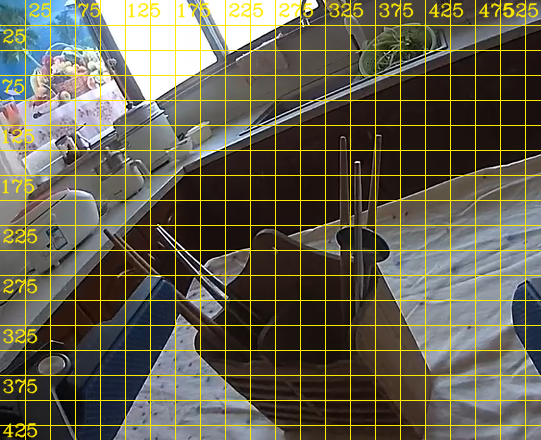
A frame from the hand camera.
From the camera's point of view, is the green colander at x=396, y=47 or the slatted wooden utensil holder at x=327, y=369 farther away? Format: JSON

{"result": "green colander"}

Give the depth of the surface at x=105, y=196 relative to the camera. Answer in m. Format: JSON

{"result_m": 1.61}

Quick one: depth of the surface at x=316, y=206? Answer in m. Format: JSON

{"result_m": 1.46}

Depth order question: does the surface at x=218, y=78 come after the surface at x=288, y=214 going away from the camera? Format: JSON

{"result": true}

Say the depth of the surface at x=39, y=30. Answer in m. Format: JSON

{"result_m": 1.80}

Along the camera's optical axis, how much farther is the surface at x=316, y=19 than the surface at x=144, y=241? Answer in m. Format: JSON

{"result_m": 0.24}

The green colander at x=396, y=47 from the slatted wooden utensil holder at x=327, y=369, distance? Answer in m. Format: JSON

{"result_m": 1.32}

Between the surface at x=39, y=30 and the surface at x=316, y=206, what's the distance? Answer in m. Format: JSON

{"result_m": 1.79}

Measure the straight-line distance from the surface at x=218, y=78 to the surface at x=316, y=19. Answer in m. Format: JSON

{"result_m": 0.60}

